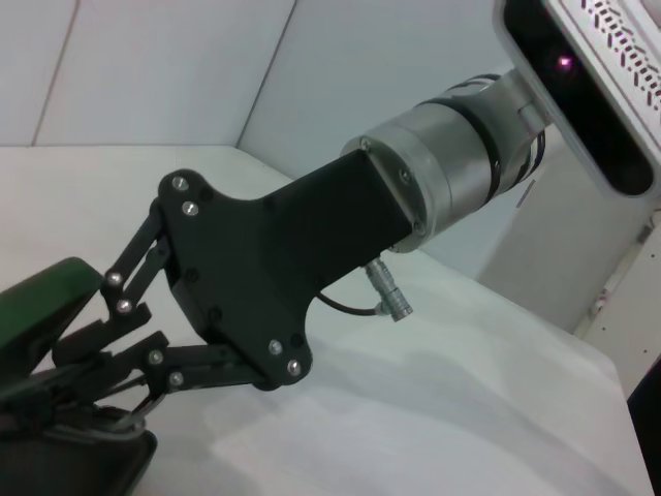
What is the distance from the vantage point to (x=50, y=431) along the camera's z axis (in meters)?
0.235

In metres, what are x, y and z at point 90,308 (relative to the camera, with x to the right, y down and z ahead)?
(-0.138, 0.034, 0.375)

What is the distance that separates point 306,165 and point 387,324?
0.382m

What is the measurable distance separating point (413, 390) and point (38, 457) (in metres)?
0.295

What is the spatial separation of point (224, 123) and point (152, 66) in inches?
8.18

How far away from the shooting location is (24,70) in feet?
1.647

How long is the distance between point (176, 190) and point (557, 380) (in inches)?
20.04

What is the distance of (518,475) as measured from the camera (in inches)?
16.74

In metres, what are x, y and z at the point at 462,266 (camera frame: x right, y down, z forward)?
(0.185, 0.020, 0.840)

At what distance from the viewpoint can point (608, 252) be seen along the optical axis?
68.76 inches

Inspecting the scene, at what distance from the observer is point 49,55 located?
0.517m

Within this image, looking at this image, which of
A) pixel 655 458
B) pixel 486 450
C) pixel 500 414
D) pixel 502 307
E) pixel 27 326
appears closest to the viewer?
pixel 27 326

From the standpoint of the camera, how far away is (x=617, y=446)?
54.4cm

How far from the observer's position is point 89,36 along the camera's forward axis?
546 millimetres

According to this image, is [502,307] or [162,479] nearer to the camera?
[162,479]

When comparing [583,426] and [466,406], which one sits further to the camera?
[583,426]

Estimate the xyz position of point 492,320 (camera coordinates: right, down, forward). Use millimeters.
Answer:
(190, 79, 712)

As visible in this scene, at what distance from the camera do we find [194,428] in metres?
0.321

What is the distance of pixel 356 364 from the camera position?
0.465 meters

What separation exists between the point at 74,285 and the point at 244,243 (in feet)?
0.210

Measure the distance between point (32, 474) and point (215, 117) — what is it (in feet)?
2.122

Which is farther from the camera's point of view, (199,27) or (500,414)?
(199,27)

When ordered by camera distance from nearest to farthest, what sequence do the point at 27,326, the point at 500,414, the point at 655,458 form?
the point at 27,326, the point at 500,414, the point at 655,458
